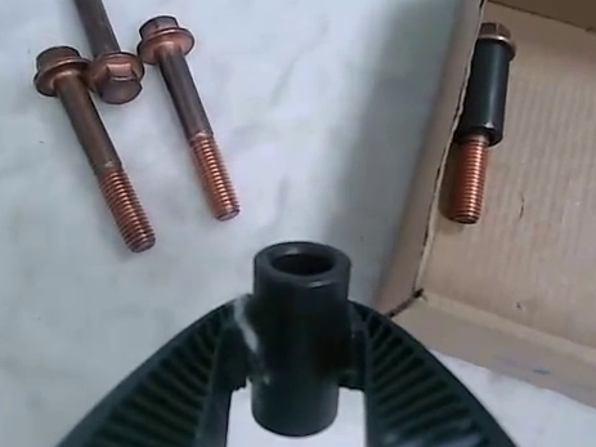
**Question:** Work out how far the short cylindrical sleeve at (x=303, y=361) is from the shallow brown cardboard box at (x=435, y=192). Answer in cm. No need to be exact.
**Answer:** Around 7 centimetres.

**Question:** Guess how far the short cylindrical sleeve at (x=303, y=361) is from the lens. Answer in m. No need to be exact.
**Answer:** Around 0.12 metres.

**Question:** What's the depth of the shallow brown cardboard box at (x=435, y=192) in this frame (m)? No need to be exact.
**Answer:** Around 0.16 metres.

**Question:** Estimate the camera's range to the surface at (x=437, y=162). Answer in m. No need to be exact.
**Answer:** Around 0.17 metres.

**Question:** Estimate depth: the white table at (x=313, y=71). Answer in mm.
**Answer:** Around 225 millimetres.

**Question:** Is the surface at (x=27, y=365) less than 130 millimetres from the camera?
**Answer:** Nope.

